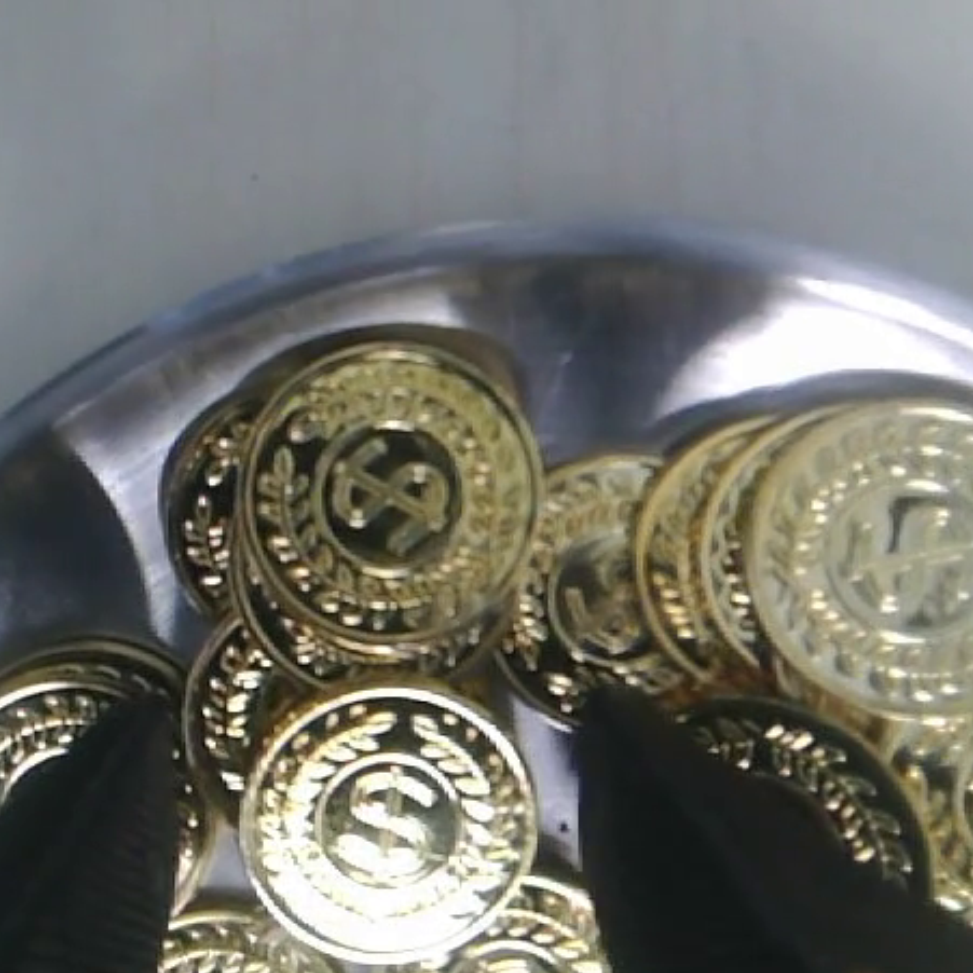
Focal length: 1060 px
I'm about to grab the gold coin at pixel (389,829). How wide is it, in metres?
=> 0.033 metres.
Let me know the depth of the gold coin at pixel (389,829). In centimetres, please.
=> 12.0 centimetres.
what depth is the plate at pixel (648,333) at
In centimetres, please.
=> 12.0 centimetres.
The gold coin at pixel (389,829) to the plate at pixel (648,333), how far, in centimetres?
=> 6.3 centimetres.
